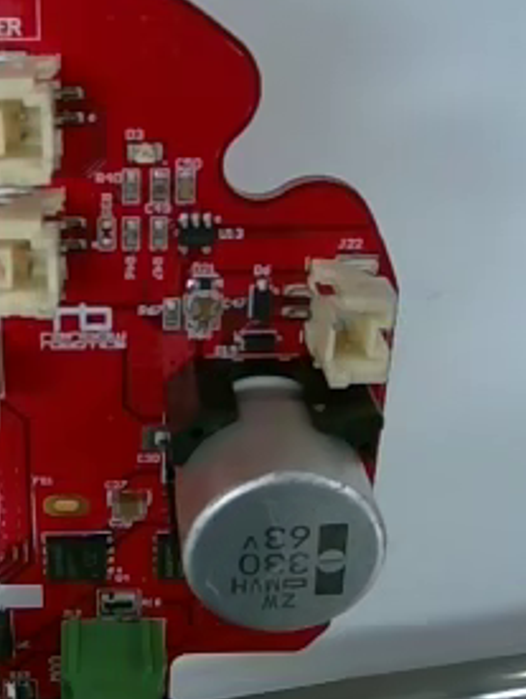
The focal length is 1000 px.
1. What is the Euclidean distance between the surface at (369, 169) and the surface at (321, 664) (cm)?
Estimated: 9.0cm.
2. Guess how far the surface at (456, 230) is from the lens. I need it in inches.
Estimated at 5.7in.
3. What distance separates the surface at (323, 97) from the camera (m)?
Maybe 0.131m.
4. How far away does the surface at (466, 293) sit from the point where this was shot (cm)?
Estimated at 15.0cm.
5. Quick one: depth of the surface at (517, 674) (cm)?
About 18.3cm from the camera.
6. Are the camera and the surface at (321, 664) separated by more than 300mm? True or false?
false
